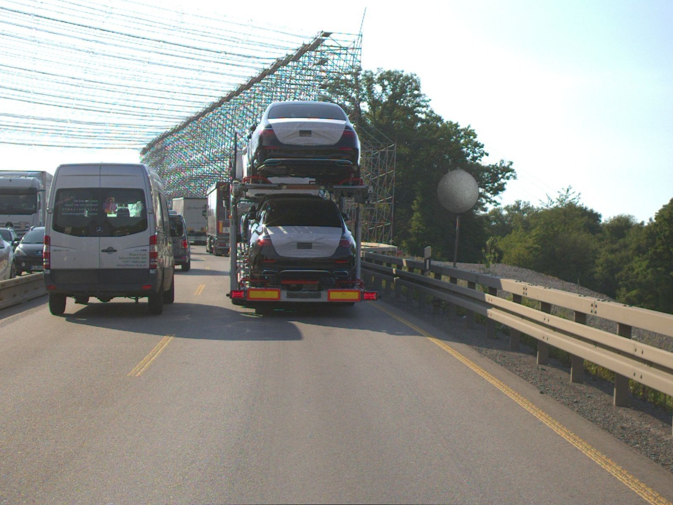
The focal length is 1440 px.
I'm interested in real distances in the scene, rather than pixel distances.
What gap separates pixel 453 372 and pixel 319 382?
185cm

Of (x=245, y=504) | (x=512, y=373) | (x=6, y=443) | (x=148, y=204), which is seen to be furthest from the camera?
(x=148, y=204)

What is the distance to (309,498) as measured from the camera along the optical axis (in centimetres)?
828

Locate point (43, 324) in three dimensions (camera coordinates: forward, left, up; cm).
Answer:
(2222, 453, -110)

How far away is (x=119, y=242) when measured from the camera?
77.9ft

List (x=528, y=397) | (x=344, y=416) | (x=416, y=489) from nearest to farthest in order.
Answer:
(x=416, y=489), (x=344, y=416), (x=528, y=397)

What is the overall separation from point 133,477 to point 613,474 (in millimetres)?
3035

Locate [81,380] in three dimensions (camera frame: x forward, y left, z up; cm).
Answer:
(1432, 254, -127)

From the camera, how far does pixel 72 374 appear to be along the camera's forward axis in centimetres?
1492

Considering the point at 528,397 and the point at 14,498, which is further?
the point at 528,397

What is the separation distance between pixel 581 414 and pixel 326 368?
4.24 meters

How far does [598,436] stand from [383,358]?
248 inches

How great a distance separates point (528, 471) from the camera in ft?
30.6

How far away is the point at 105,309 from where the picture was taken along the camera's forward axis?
1022 inches

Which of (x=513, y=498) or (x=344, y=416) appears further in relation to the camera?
(x=344, y=416)

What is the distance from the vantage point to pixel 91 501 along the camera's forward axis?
7974 millimetres

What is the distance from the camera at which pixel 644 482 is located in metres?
8.98

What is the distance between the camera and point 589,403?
1321 centimetres

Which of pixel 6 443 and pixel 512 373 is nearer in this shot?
pixel 6 443

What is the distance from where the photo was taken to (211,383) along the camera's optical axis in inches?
557

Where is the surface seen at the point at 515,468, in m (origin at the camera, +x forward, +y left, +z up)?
(9.43, -1.17, -1.40)

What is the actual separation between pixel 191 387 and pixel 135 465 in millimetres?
4282

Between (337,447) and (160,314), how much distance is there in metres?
14.9
